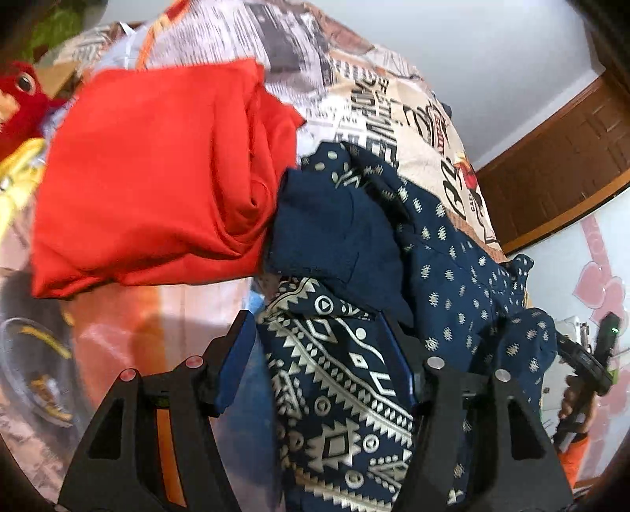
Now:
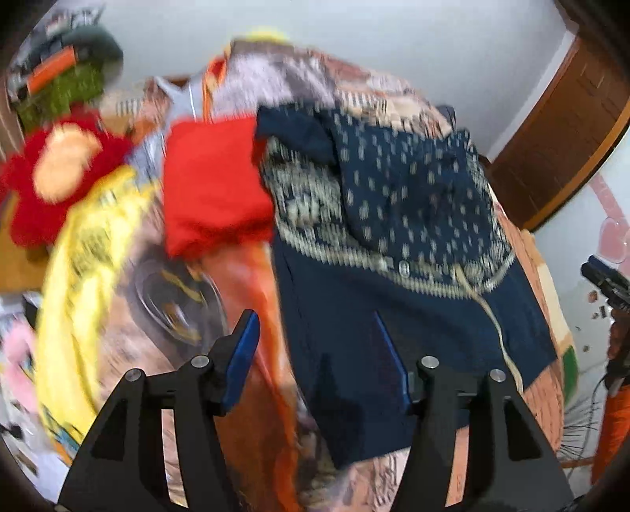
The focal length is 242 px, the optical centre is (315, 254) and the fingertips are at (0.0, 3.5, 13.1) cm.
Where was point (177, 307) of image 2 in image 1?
[50, 379]
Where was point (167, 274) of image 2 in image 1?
[32, 327]
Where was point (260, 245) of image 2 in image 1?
[155, 289]
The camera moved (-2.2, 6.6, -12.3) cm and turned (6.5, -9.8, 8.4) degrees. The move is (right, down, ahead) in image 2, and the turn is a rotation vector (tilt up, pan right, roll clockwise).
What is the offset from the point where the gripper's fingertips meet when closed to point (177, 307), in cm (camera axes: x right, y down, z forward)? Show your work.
Same point in image 1: (50, 379)
Lens distortion: too large to triangulate
Depth ≈ 20.3 cm
Right of the camera ≈ -13.4 cm
Down from the camera ≈ 5.1 cm
Offset = (right, down, depth) − fingertips = (-13.4, 5.1, 20.3) − (0.0, 3.5, 13.1) = (-13.4, 1.6, 7.2) cm
Between the fingers? no
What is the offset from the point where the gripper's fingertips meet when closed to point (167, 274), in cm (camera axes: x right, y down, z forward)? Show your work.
Same point in image 1: (32, 327)
Lens distortion: too large to triangulate
Depth ≈ 21.3 cm
Right of the camera ≈ -15.1 cm
Down from the camera ≈ 2.0 cm
Offset = (right, down, depth) − fingertips = (-15.1, 2.0, 21.3) − (0.0, 3.5, 13.1) = (-15.1, -1.5, 8.2) cm
Between the fingers? no
